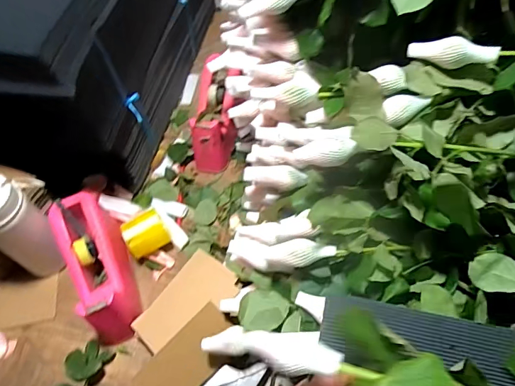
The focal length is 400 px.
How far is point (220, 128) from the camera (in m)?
0.669
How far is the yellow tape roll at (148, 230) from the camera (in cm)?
61.8
